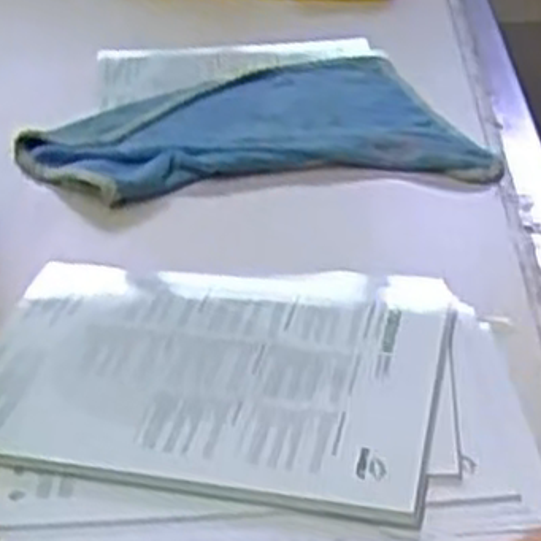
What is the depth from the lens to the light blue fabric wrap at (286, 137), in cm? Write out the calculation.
Edge pixels: (13, 152), (456, 128)
Actual size across the line of sight ~ 38.9 cm
Apparent size = sqrt((456 - 13)**2 + (152 - 128)**2) = 444 px
Focal length ~ 1140 px
Depth = focal length * actual size / apparent size = 1140 * 38.9 / 444 = 99.9 cm
